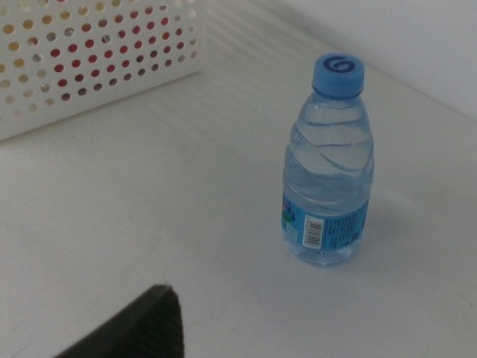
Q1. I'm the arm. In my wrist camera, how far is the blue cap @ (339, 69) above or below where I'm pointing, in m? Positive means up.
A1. 0.017

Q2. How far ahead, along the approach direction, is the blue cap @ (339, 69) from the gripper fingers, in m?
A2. 0.235

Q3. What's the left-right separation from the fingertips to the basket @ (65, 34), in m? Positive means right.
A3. -0.222

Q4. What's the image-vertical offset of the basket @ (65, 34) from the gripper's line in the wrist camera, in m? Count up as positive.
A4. 0.023

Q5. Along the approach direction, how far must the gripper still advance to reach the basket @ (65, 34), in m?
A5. 0.375

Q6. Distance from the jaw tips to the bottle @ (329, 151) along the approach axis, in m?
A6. 0.237

